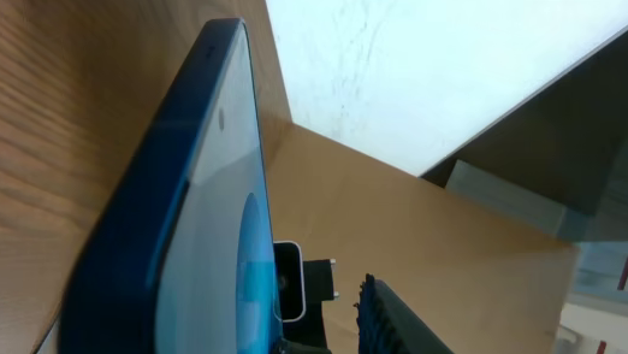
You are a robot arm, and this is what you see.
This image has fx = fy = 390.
Of point x=360, y=71 and point x=425, y=9, which has the smaller depth?
=> Going with point x=425, y=9.
the depth at point x=283, y=175?
=> It's about 101.5 centimetres away.
i need the depth for point x=590, y=352
=> Close to 268.7 centimetres.
How far into the scene is point x=410, y=22, counting from the camera?
=> That's 43.4 centimetres.
Is it the case that point x=420, y=207 is closer to the camera than point x=347, y=36?
=> No.
